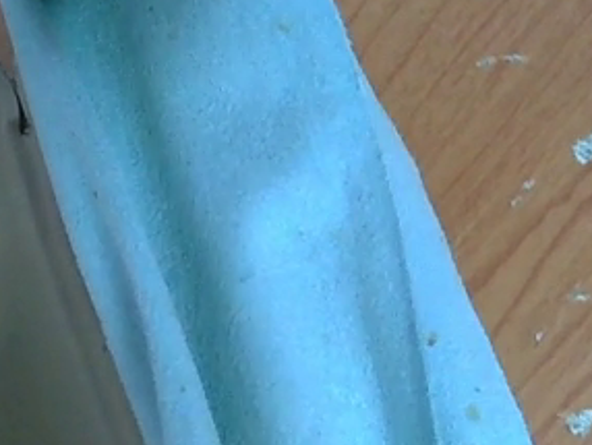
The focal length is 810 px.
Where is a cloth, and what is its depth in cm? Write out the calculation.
Pixel: (328, 410)
Opposite edges: (106, 333), (426, 197)
Span in pixels = √((426 − 106)² + (333 − 197)²) = 348 px
Actual span ≈ 4.9 cm
Depth = focal length × actual span / span in pixels = 810 × 4.9 / 348 = 11.4 cm
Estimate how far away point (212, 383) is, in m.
0.11
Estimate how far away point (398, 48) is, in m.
0.17
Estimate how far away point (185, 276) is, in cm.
11.3
